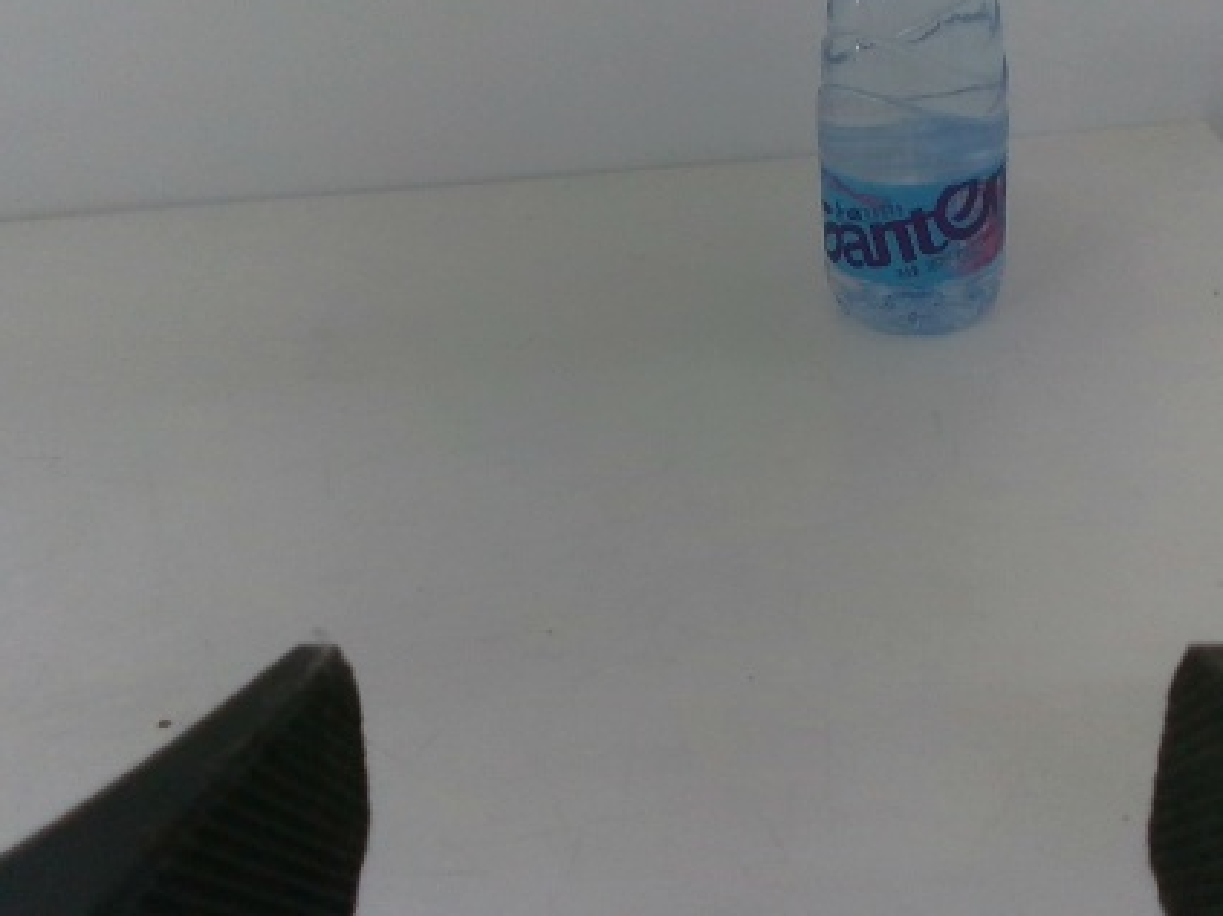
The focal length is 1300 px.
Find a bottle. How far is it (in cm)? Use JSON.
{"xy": [912, 62], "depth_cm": 41.9}
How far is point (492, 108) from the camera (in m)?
0.609
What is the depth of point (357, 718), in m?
0.118
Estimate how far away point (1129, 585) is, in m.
0.349
